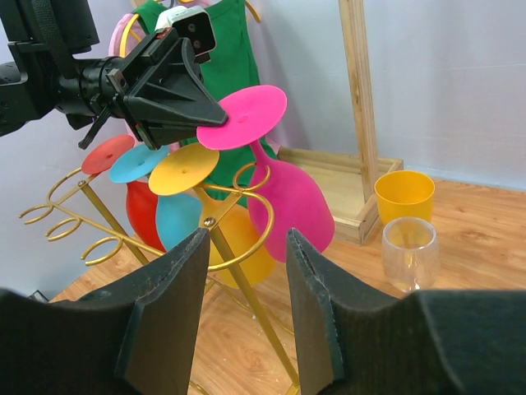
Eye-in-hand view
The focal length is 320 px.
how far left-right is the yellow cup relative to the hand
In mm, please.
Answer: 238 mm right.
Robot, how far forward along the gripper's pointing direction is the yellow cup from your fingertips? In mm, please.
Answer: 249 mm.
